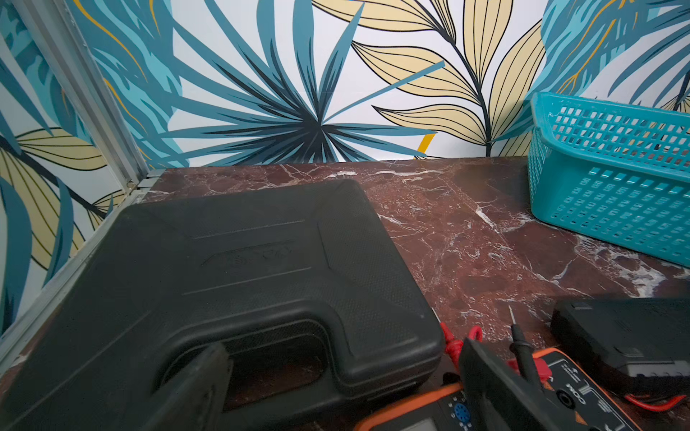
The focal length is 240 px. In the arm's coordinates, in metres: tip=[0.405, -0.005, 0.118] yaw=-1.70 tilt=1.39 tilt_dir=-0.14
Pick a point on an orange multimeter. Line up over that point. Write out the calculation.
Orange multimeter: pixel (437, 410)
Where the gripper would land: (338, 410)
Gap right in the picture: about 0.055 m
Gap up in the picture: about 0.000 m
Picture right, in the arm's axes = (cos(yaw), sin(yaw)) = (cos(-1.70), sin(-1.70)) = (-0.129, -0.992)
Picture up, in the arm's axes = (-sin(yaw), cos(yaw)) = (0.992, -0.129)
Move = gap right * picture right + gap up * picture up = 0.055 * (-0.129, -0.992) + 0.000 * (0.992, -0.129) = (-0.007, -0.055) m
Target = tip + move = (0.405, -0.005) + (-0.007, -0.055) = (0.398, -0.060) m
Length of the move = sqrt((-0.007)^2 + (-0.055)^2) = 0.055 m
Lined up already (within 0.02 m)? 0.055 >= 0.02, so no
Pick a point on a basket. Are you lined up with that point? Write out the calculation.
Basket: pixel (578, 199)
Where the gripper would land: (338, 410)
Gap right in the picture: about 0.277 m
Gap up in the picture: about 0.188 m
Picture right, in the arm's axes = (cos(yaw), sin(yaw)) = (cos(-1.70), sin(-1.70)) = (-0.129, -0.992)
Picture up, in the arm's axes = (-sin(yaw), cos(yaw)) = (0.992, -0.129)
Move = gap right * picture right + gap up * picture up = 0.277 * (-0.129, -0.992) + 0.188 * (0.992, -0.129) = (0.151, -0.299) m
Target = tip + move = (0.405, -0.005) + (0.151, -0.299) = (0.556, -0.304) m
Length of the move = sqrt(0.151^2 + (-0.299)^2) = 0.335 m
Lined up (within 0.02 m)? 0.335 >= 0.02, so no
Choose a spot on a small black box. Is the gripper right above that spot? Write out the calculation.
Small black box: pixel (626, 338)
Where the gripper would land: (338, 410)
Gap right in the picture: about 0.211 m
Gap up in the picture: about 0.044 m
Picture right, in the arm's axes = (cos(yaw), sin(yaw)) = (cos(-1.70), sin(-1.70)) = (-0.129, -0.992)
Picture up, in the arm's axes = (-sin(yaw), cos(yaw)) = (0.992, -0.129)
Move = gap right * picture right + gap up * picture up = 0.211 * (-0.129, -0.992) + 0.044 * (0.992, -0.129) = (0.016, -0.215) m
Target = tip + move = (0.405, -0.005) + (0.016, -0.215) = (0.421, -0.220) m
Length of the move = sqrt(0.016^2 + (-0.215)^2) = 0.216 m
Lined up (within 0.02 m)? 0.216 >= 0.02, so no
